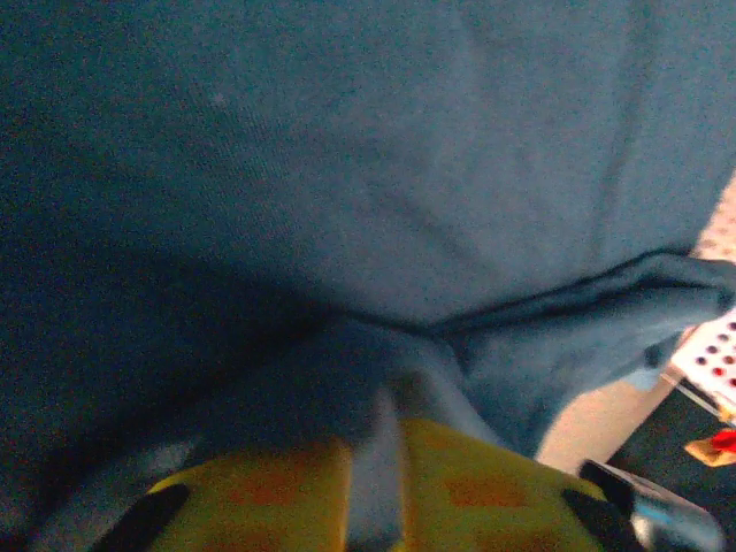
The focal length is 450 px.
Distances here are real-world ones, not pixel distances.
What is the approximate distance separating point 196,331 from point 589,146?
0.127m

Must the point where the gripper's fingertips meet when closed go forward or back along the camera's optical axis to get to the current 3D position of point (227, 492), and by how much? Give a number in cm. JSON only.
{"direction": "back", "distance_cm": 3.0}

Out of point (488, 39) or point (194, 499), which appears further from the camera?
point (488, 39)

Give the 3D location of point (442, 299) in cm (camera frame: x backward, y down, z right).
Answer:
(-14.1, 0.8, 2.3)

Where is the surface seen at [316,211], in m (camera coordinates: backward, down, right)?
(-0.094, -0.013, -0.011)

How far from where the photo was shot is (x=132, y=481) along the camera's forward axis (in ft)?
0.285

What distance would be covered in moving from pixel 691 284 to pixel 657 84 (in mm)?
133

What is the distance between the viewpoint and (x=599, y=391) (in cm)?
35.3

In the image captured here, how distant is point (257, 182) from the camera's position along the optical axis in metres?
0.082

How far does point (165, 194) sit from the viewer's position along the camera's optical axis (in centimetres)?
7.4

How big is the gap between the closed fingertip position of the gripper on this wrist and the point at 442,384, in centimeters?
3.4

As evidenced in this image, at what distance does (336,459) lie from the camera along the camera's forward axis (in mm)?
73

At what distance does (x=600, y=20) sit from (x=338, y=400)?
112mm

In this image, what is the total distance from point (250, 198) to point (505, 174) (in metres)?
0.073

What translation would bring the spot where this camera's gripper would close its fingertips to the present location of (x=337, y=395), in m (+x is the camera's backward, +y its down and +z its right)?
(-0.003, -0.009, -0.008)

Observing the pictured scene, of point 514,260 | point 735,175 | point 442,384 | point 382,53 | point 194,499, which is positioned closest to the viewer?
point 194,499

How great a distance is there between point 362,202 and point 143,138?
47mm

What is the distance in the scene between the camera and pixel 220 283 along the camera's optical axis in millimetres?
90

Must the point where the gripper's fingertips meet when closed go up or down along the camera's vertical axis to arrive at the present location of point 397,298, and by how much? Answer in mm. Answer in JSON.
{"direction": "up", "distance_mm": 28}

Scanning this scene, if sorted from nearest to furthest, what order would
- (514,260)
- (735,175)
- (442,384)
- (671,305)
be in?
(442,384)
(514,260)
(671,305)
(735,175)

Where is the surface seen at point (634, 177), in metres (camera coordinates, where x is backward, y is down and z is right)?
(-0.171, -0.038, 0.103)

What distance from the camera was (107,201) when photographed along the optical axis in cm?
7.0

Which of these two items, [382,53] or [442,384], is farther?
[442,384]

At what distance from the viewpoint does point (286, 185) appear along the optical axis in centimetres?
8.6

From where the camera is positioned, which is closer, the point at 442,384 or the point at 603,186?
the point at 442,384

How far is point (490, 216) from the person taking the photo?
0.429ft

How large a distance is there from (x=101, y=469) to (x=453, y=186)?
100mm
